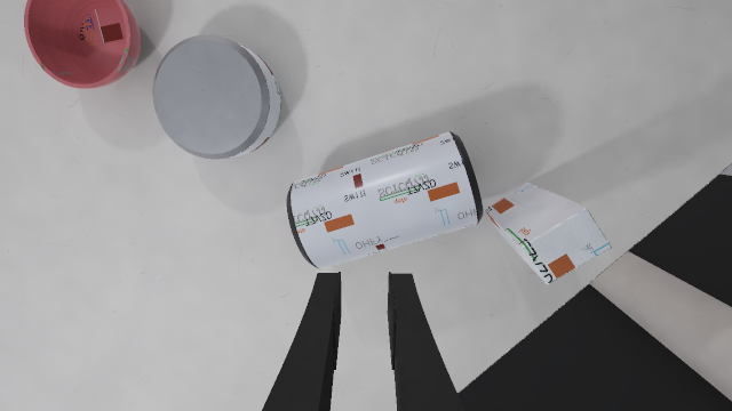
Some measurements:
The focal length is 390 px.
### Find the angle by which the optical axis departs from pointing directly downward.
Roughly 12°.

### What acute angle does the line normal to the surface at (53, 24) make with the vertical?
Roughly 65°.

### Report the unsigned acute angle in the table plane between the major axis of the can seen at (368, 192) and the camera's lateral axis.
Roughly 18°.

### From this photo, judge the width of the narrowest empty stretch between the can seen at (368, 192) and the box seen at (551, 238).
Roughly 9 millimetres.

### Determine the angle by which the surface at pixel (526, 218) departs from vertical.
Roughly 0°.

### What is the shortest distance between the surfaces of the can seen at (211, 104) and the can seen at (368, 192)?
Roughly 40 millimetres.

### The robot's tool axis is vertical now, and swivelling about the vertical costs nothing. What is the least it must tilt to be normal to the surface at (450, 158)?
Roughly 35°.

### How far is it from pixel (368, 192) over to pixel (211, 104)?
Roughly 129 millimetres.

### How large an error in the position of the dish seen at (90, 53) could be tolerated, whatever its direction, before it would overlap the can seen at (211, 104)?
Roughly 22 millimetres.

